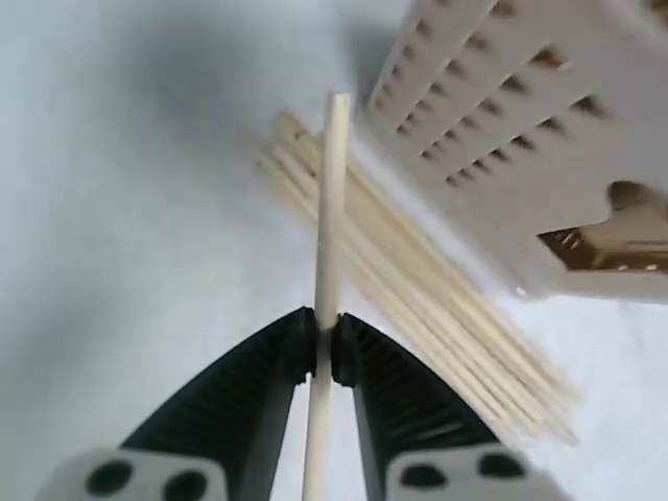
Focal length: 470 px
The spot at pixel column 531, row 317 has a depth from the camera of 24.3 centimetres.
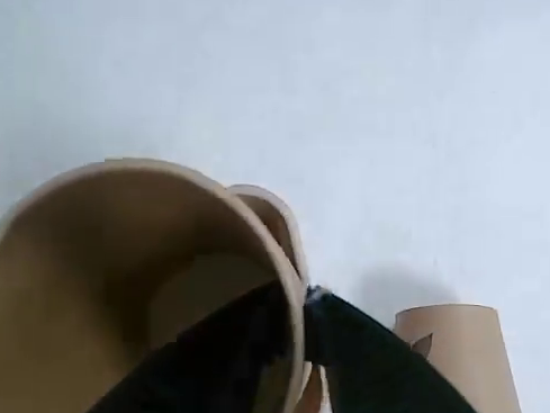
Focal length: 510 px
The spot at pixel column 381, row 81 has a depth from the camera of 31.9 centimetres.
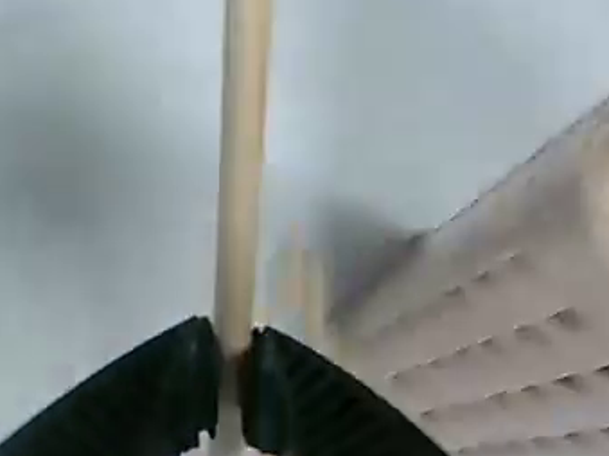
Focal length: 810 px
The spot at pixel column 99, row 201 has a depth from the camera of 26.2 centimetres.
